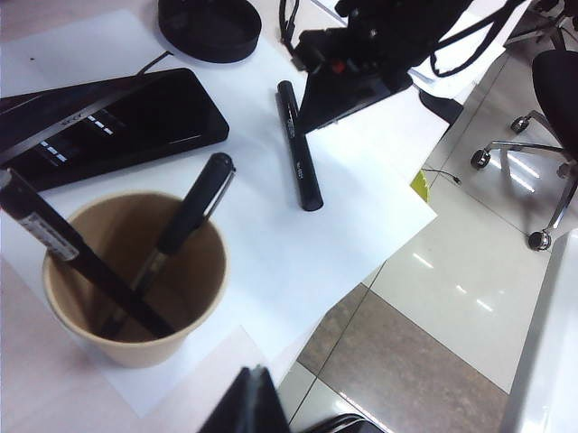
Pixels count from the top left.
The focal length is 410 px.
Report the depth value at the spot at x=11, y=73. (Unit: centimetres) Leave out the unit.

32.0

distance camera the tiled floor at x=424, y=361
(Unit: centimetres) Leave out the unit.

112.8

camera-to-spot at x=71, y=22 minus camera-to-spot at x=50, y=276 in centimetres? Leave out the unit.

20.1

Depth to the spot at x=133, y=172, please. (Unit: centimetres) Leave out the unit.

30.8

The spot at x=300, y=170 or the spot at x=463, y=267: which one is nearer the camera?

spot at x=300, y=170

